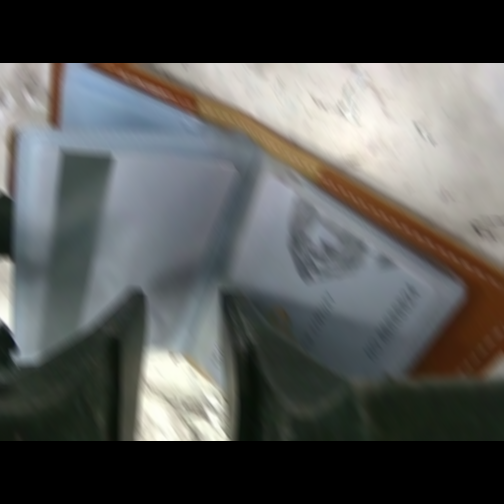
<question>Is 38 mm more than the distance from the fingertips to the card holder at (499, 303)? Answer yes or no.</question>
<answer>no</answer>
